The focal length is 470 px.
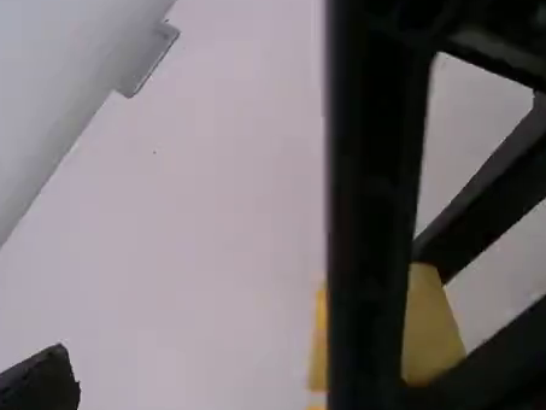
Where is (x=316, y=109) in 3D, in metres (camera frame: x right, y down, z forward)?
(0.026, -0.056, 0.276)

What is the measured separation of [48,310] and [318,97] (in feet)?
0.764

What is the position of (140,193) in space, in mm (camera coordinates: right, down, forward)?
(-90, -8, 326)

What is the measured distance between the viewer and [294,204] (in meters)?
0.261

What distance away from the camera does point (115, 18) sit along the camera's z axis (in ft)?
1.258

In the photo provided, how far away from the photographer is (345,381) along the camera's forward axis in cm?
6.1

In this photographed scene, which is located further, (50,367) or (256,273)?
(256,273)

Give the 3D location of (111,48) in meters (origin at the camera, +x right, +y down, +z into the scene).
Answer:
(-0.133, -0.129, 0.393)

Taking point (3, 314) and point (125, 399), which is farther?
point (3, 314)

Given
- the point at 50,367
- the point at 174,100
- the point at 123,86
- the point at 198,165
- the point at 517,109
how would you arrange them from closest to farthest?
the point at 50,367 → the point at 517,109 → the point at 198,165 → the point at 174,100 → the point at 123,86

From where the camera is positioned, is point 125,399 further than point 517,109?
Yes

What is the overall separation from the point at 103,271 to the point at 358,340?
29.1cm

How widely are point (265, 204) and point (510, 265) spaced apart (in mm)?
132

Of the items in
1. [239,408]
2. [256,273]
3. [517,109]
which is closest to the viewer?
[517,109]

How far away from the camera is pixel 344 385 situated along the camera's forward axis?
0.061 metres

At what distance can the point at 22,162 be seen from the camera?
0.392m

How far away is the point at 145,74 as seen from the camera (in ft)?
1.221

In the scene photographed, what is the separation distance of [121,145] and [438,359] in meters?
0.326

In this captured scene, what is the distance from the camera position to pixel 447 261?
0.095 m

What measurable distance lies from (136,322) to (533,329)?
265 millimetres

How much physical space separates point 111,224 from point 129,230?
1.9cm

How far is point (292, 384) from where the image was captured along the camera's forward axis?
0.743ft

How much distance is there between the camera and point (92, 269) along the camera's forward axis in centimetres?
32.4
